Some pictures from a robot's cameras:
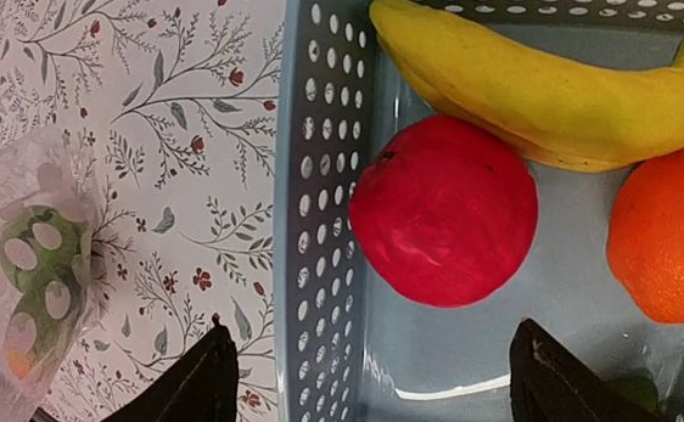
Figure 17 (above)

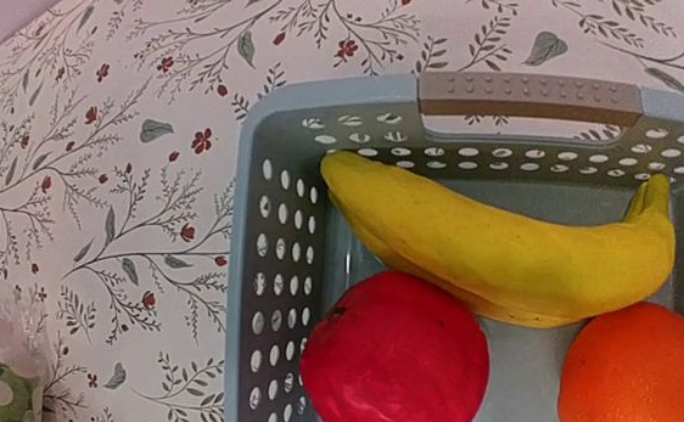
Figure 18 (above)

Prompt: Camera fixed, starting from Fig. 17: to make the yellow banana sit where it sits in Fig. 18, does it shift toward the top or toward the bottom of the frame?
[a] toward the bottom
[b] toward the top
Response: [a] toward the bottom

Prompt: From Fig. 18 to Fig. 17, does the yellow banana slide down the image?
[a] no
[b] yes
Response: [a] no

